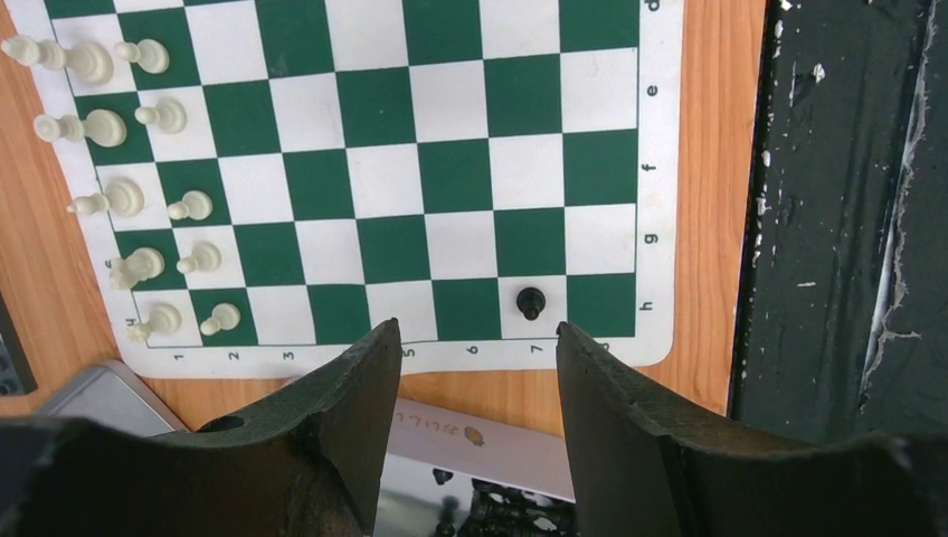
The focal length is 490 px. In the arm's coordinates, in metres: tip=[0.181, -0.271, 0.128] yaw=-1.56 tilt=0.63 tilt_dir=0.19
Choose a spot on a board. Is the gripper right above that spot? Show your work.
Board: pixel (426, 145)
Where the gripper would land: (507, 247)
Offset right in the image ≈ -0.042 m
Offset up in the image ≈ 0.052 m
Image right, in the arm's axes = (cos(yaw), sin(yaw)) = (cos(-1.56), sin(-1.56)) = (0.011, -1.000)
Image up, in the arm's axes = (-sin(yaw), cos(yaw)) = (1.000, 0.011)
Move = offset right × image right + offset up × image up = -0.042 × (0.011, -1.000) + 0.052 × (1.000, 0.011) = (0.052, 0.043) m
Target = tip + move = (0.181, -0.271) + (0.052, 0.043) = (0.233, -0.228) m
Distance to move = √(0.052² + 0.043²) = 0.067 m
Lined up (within 0.02 m)? 0.067 ≥ 0.02, so no
